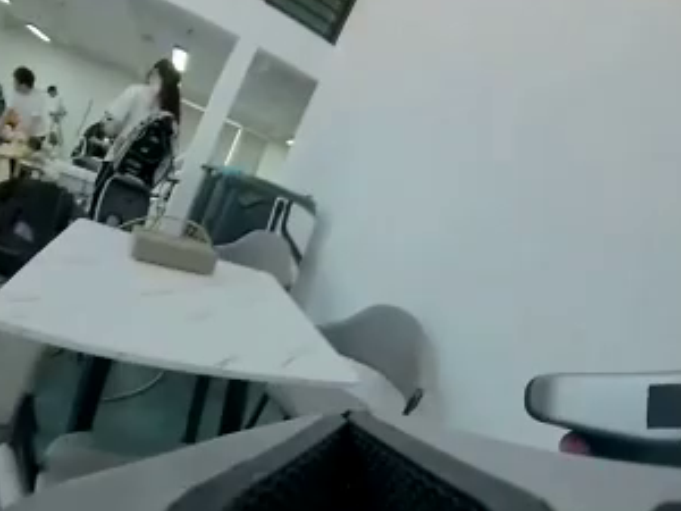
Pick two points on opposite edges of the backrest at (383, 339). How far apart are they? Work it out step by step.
Physical size ≈ 26.2 cm
Edges: (368, 363), (403, 310)
Size in the image = sqrt((403 - 368)^2 + (363 - 310)^2) = 64 px
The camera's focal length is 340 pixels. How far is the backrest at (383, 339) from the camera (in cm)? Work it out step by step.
Distance from the camera = focal length * physical size / size in the image = 340 * 26.2 / 64 = 139.2 cm
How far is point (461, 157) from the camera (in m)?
1.60
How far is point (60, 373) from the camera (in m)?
1.17
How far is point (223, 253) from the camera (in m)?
1.90
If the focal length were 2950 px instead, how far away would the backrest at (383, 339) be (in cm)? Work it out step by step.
Distance from the camera = focal length * physical size / size in the image = 2950 * 26.2 / 64 = 1207.7 cm
